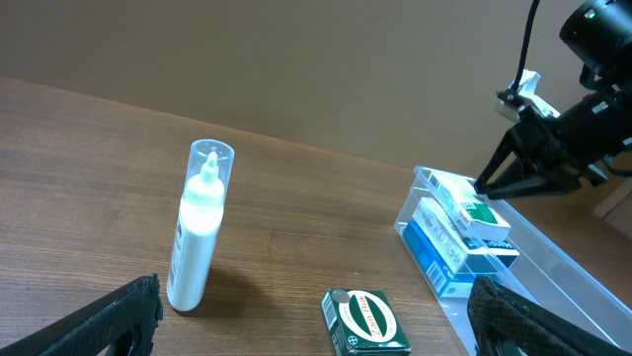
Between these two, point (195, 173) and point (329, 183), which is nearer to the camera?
point (195, 173)

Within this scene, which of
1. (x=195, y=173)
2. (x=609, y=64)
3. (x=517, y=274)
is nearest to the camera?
(x=195, y=173)

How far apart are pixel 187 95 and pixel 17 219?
1.062ft

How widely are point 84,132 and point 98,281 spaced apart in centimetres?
26.7

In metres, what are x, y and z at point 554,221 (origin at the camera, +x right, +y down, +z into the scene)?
(0.547, 0.097, 0.730)

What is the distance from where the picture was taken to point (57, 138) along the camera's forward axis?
404 millimetres

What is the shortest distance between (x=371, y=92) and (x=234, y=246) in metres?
0.399

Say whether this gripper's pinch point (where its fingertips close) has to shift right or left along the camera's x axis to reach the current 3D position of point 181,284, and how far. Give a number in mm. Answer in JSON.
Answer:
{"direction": "left", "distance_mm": 103}

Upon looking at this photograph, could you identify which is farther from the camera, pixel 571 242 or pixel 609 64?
pixel 571 242

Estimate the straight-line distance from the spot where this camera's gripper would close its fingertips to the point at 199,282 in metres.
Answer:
0.187

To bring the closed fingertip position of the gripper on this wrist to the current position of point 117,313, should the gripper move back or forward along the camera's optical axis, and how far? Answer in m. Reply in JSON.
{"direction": "back", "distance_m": 0.020}

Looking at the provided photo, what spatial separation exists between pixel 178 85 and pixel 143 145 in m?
0.143

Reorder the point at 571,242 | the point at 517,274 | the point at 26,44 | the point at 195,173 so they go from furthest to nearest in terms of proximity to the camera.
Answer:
the point at 571,242
the point at 26,44
the point at 517,274
the point at 195,173

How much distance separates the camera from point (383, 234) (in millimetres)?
459

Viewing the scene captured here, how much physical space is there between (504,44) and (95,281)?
0.709 meters

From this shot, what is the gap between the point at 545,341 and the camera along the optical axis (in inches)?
2.53

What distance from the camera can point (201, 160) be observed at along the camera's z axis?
0.213 metres

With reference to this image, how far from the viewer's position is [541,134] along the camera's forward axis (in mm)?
314

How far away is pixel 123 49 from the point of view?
0.498 meters

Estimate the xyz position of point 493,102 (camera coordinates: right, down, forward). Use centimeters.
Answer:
(36.3, -15.7, 65.7)

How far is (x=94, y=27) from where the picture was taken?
1.558 ft

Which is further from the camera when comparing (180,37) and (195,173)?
(180,37)

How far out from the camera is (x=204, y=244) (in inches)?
8.90

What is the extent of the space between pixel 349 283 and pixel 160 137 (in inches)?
13.83

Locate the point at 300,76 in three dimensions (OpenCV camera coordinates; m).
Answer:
(-0.029, -0.180, 0.566)

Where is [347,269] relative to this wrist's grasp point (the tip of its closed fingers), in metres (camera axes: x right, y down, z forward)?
(0.036, 0.071, 0.276)

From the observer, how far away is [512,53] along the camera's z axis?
1.981 ft
